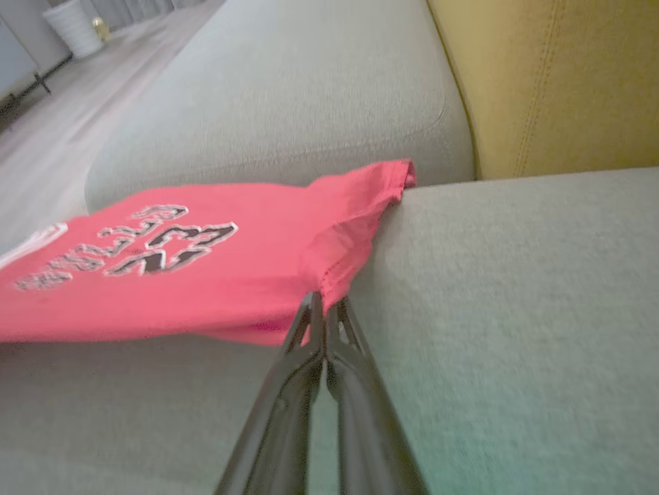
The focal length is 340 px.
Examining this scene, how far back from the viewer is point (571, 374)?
0.15 metres

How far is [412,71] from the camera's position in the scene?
1.482 ft

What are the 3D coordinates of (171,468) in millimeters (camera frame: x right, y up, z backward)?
(-74, -104, -148)

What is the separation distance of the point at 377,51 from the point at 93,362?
0.50m

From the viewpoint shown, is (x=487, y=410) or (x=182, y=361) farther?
(x=182, y=361)

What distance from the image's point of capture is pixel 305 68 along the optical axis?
0.49 m

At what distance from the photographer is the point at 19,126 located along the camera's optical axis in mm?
1971

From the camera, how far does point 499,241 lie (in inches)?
8.32

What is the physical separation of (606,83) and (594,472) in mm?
290

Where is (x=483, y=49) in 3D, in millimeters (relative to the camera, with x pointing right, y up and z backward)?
(162, 208, -372)

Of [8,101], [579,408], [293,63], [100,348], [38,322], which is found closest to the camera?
[579,408]

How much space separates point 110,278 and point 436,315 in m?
0.21

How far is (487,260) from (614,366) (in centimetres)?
7.8

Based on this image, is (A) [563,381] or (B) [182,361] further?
(B) [182,361]

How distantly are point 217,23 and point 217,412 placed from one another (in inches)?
34.83

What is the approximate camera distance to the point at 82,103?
1.94 metres

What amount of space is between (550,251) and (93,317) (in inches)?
10.34

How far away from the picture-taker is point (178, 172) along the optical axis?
1.452 ft

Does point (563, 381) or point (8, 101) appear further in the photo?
point (8, 101)

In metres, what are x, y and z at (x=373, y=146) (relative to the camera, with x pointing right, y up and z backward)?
(0.049, 0.114, -0.395)

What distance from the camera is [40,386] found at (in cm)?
19.7

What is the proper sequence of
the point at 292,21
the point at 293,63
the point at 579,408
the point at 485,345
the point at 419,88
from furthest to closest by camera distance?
1. the point at 292,21
2. the point at 293,63
3. the point at 419,88
4. the point at 485,345
5. the point at 579,408

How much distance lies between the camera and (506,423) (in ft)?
0.45
